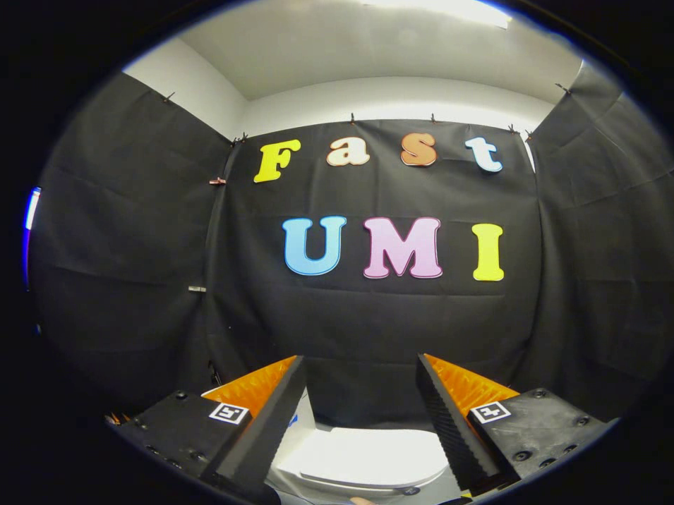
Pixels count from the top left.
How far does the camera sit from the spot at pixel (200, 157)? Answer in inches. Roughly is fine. 51 in
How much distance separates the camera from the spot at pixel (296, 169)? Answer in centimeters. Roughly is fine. 132 cm
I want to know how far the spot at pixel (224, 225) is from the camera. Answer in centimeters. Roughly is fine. 127 cm
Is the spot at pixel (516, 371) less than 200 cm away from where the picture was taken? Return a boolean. True
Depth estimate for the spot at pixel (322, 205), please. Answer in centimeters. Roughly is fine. 116 cm
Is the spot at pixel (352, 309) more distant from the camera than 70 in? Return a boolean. False
